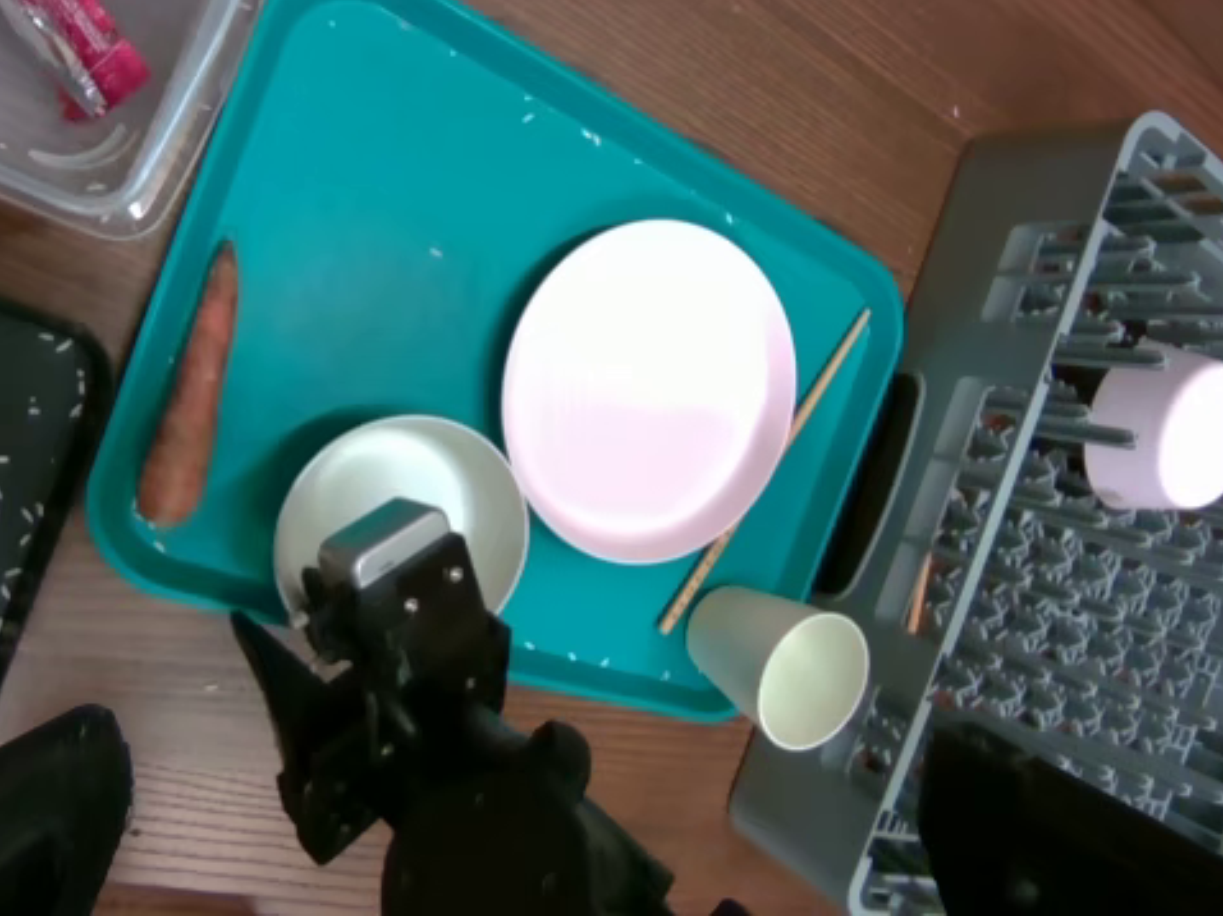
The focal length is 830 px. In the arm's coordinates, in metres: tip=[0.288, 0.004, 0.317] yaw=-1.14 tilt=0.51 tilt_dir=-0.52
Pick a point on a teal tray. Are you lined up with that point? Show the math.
Teal tray: at (426, 157)
Going straight down, the gripper lands at: (236, 419)
Error right in the picture ≈ 0.091 m
Error up in the picture ≈ 0.123 m
Picture right, in the arm's axes = (cos(yaw), sin(yaw)) = (cos(-1.14), sin(-1.14)) = (0.418, -0.909)
Picture up, in the arm's axes = (-sin(yaw), cos(yaw)) = (0.909, 0.418)
Move = error right × picture right + error up × picture up = 0.091 × (0.418, -0.909) + 0.123 × (0.909, 0.418) = (0.150, -0.031) m
Target = tip + move = (0.288, 0.004) + (0.150, -0.031) = (0.438, -0.027) m
Distance to move = √(0.150² + (-0.031)²) = 0.153 m
Lined up (within 0.02 m)? 0.153 ≥ 0.02, so no
